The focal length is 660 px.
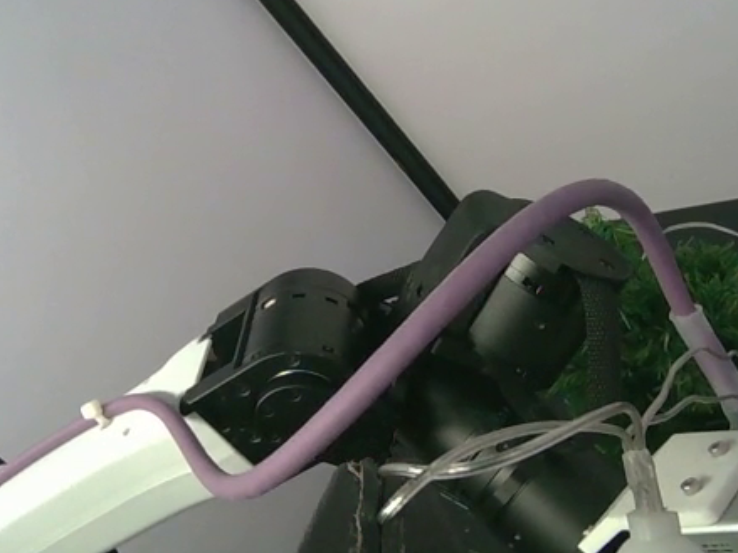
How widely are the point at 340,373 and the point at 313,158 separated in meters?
0.748

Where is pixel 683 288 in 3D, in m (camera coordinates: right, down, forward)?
(0.102, 0.004, 0.214)

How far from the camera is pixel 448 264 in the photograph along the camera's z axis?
25.9 centimetres

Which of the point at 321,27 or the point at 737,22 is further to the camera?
the point at 321,27

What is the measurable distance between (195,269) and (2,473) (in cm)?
52.5

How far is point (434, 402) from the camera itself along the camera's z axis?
0.279 metres

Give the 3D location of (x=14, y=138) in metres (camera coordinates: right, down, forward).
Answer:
(-0.396, -0.154, 0.723)

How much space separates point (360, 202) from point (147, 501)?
755 mm

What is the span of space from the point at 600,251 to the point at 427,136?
78.7cm

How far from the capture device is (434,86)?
93.3cm

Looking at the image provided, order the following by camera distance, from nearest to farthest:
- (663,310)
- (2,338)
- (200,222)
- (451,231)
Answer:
(451,231)
(663,310)
(2,338)
(200,222)

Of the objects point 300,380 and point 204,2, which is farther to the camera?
point 204,2

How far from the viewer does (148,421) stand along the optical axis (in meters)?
0.275

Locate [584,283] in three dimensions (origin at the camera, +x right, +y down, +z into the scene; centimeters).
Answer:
(7.8, 0.2, 23.9)

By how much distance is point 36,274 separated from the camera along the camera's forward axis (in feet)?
2.381

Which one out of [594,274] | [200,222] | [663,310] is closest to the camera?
[594,274]

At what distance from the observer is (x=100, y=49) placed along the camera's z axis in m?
0.790

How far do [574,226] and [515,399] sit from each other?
7.5 centimetres

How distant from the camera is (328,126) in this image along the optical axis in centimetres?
98.6

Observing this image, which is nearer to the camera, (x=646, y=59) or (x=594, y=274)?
(x=594, y=274)

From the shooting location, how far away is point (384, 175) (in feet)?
3.422

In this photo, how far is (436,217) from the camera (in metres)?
1.103

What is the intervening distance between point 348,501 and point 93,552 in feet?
0.927
